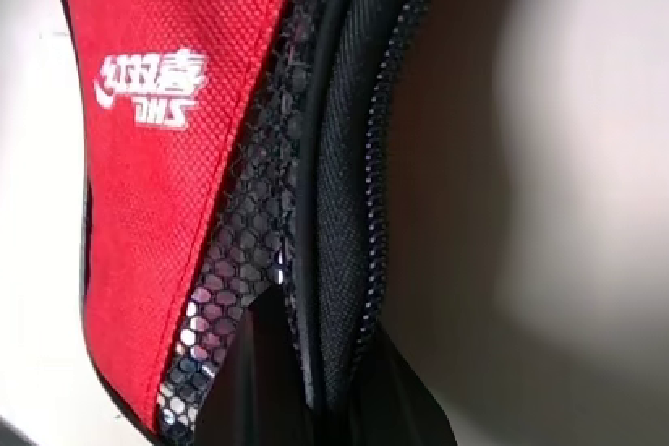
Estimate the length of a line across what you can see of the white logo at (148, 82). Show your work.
Real size ~ 1.4 cm
Endpoints: (146, 123), (151, 54)
Apparent size = sqrt((151 - 146)**2 + (123 - 54)**2) = 69 px
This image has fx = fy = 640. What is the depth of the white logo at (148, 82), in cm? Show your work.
Depth = focal length * real size / apparent size = 640 * 1.4 / 69 = 13.0 cm
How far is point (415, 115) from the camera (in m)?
0.140
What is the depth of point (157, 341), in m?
0.143
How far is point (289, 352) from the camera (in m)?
0.105
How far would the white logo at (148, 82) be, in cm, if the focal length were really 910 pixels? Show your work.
Depth = focal length * real size / apparent size = 910 * 1.4 / 69 = 18.5 cm
